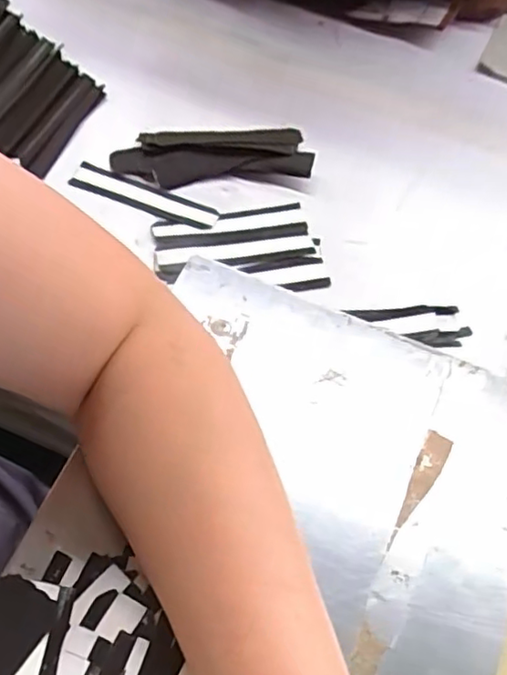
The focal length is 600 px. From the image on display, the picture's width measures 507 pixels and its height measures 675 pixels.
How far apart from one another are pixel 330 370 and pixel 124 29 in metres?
0.53

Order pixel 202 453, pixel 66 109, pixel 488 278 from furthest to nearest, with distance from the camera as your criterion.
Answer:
pixel 66 109 → pixel 488 278 → pixel 202 453

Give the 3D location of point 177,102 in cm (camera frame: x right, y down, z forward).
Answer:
(-8.1, -23.0, 66.0)

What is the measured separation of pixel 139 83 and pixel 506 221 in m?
0.38

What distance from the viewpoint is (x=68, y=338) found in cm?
24.3

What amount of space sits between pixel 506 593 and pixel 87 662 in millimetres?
200

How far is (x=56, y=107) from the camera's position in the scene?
2.109 feet

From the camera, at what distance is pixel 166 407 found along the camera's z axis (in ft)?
0.77

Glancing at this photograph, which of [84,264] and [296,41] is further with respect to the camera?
[296,41]

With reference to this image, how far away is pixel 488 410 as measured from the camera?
34.7 cm

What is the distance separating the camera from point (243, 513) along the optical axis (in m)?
0.22

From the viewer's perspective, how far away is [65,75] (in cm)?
63.7

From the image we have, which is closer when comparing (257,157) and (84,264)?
(84,264)

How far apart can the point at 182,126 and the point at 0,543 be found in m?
0.44

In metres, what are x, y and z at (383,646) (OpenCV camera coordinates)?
(0.060, 0.141, 0.265)

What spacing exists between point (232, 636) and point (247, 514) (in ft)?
0.14

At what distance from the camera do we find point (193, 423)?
0.23 m

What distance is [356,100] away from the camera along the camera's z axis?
0.66m

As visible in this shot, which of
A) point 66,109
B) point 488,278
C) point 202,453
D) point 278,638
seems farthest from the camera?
point 66,109

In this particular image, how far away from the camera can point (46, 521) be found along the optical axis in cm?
27.0

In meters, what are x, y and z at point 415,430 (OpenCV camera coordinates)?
(0.085, 0.051, 0.331)

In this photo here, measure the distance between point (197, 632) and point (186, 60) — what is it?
627mm

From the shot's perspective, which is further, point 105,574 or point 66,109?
point 66,109
